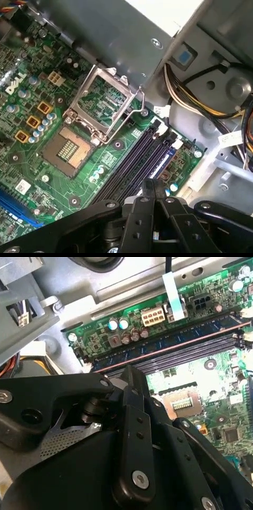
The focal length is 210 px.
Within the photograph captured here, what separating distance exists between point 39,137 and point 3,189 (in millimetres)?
66

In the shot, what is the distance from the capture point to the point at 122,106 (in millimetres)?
199

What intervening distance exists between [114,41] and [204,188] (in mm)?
190

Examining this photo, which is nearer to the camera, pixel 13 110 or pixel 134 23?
pixel 134 23

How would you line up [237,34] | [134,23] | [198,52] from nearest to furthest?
[134,23] < [237,34] < [198,52]

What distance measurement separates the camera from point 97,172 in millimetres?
217

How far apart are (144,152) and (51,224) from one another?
0.134 meters

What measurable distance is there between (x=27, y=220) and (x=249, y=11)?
27.6cm

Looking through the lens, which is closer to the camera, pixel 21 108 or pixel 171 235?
pixel 171 235

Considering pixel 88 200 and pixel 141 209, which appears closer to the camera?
pixel 141 209

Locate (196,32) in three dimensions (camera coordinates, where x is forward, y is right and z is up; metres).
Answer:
(0.228, 0.078, 0.104)

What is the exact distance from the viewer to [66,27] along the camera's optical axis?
0.197 m

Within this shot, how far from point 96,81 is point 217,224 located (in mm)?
171

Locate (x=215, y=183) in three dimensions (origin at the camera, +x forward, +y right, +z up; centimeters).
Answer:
(23.5, 10.3, -6.6)

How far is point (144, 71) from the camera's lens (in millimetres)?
145

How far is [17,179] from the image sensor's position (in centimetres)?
22.1

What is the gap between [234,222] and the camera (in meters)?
0.091

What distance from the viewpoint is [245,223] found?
0.088 metres

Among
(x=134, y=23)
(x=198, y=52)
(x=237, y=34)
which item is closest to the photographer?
(x=134, y=23)

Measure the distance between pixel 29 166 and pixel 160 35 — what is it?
19.5 centimetres

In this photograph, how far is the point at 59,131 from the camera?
0.218m

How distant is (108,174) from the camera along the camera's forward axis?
22.0 cm

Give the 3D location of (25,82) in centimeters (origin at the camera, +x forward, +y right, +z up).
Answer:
(21.9, -10.3, 4.5)
